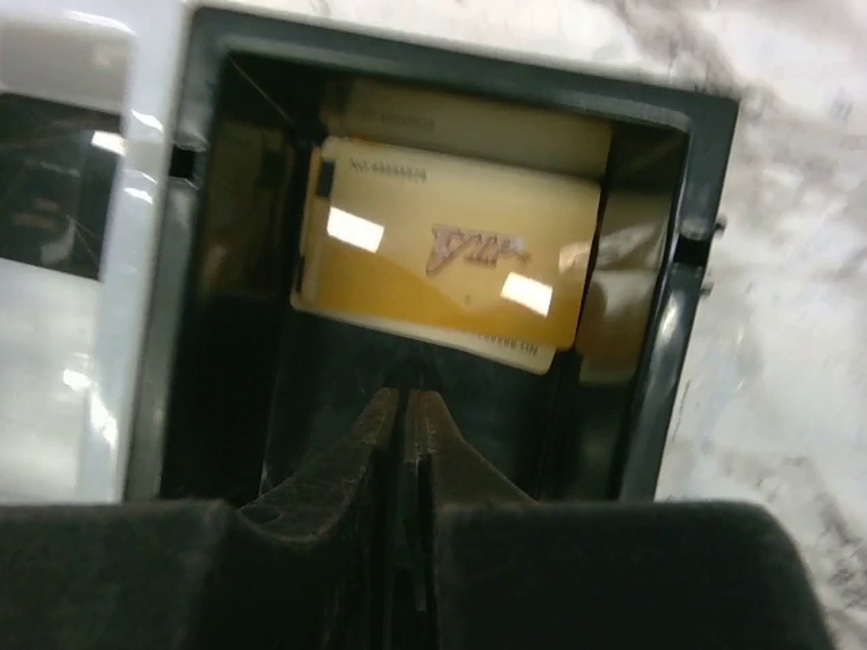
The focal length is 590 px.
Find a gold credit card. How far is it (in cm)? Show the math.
Pixel: (447, 237)
Opposite edges: (310, 222), (572, 262)
Size in pixels = sqrt((572 - 310)**2 + (262 - 222)**2) = 265 px
Actual size ~ 8.8 cm
Depth = focal length * actual size / size in pixels = 590 * 8.8 / 265 = 19.6 cm
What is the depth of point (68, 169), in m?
0.201
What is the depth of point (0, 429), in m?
0.213
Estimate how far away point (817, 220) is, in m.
0.200
